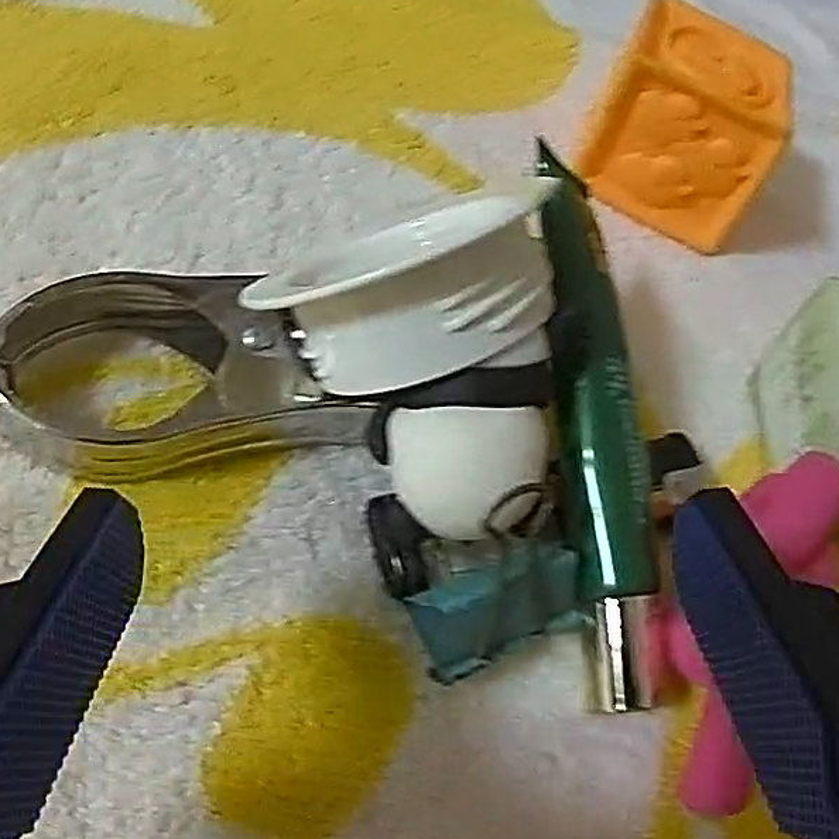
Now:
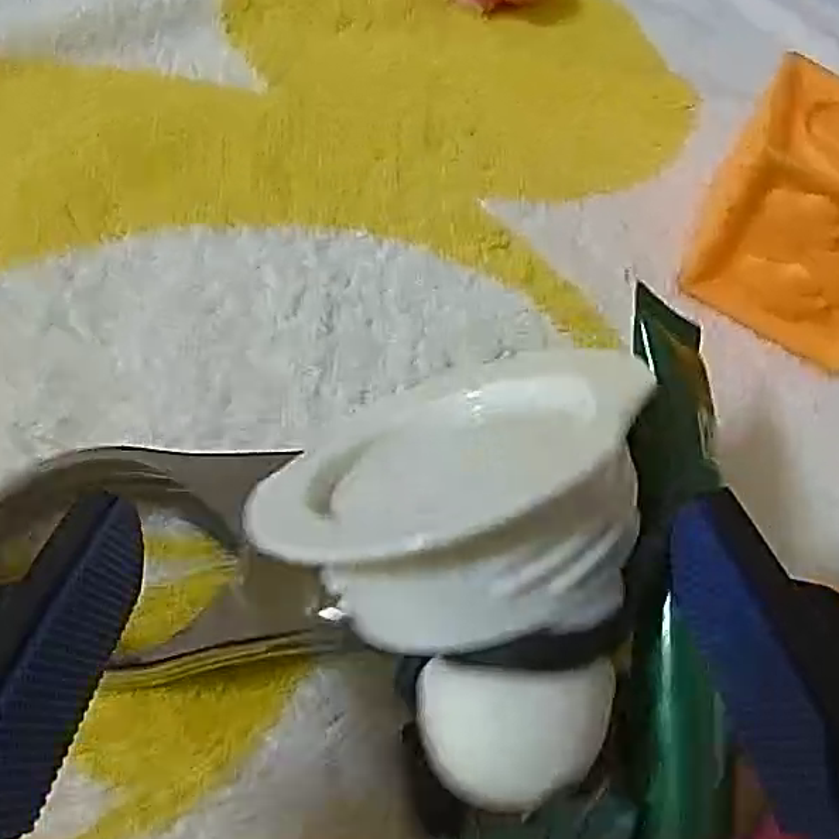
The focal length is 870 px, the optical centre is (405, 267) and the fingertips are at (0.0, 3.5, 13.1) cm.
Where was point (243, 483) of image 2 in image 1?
[224, 295]
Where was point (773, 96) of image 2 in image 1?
[642, 24]
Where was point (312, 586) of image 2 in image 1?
[287, 370]
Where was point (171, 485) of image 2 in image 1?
[162, 310]
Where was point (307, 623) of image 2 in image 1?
[283, 407]
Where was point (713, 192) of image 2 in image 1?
[594, 109]
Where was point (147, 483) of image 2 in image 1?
[142, 317]
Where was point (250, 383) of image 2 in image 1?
[217, 243]
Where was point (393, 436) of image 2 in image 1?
[346, 258]
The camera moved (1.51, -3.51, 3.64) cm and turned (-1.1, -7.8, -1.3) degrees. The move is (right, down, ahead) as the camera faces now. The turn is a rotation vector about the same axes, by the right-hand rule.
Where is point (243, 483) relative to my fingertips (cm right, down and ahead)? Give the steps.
Match in image 1: (224, 295)
Lens distortion: small
Without the rotation = (224, 295) rotated by (1.1, 7.8, 1.3) degrees = (345, 275)
Parallax in y = 275 − 483 = -208 px
Pixels from centre = 275 − 267 = 8 px
Depth = (focal length × move down − pixels from centre × move ahead) / parallax = (870 × (-3.51) − 8 × 3.64) / (-208) = (-3053.7 − 29.12) / (-208) = -3082.82 / (-208) = 14.8 cm
Right of the camera = (x − centre x) × depth / focal length = (243 − 405) × 14.8 / 870 = -2.8 cm
Down from the camera = (y − centre y) × depth / focal length = (483 − 267) × 14.8 / 870 = 3.7 cm
From the fingertips = (right, down, depth) − fingertips = (-2.8, 3.7, 14.8) − (0.0, 3.5, 13.1) = (-2.8, 0.2, 1.7) cm
Between the fingers? no
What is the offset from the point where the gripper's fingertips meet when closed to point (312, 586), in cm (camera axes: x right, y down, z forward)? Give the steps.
Match in image 1: (287, 370)
Lens distortion: large, but it has little effect on this depth
Without the rotation = (287, 370) rotated by (1.1, 7.8, 1.3) degrees = (404, 351)
Parallax in y = 351 − 586 = -235 px
Pixels from centre = 351 − 267 = 84 px
Depth = (focal length × move down − pixels from centre × move ahead) / parallax = (870 × (-3.51) − 84 × 3.64) / (-235) = (-3053.7 − 305.76) / (-235) = -3359.46 / (-235) = 14.3 cm
Right of the camera ≈ -1.6 cm
Down from the camera ≈ 5.5 cm
From the fingertips = (right, down, depth) − fingertips = (-1.6, 5.5, 14.3) − (0.0, 3.5, 13.1) = (-1.6, 2.0, 1.2) cm
Between the fingers? no
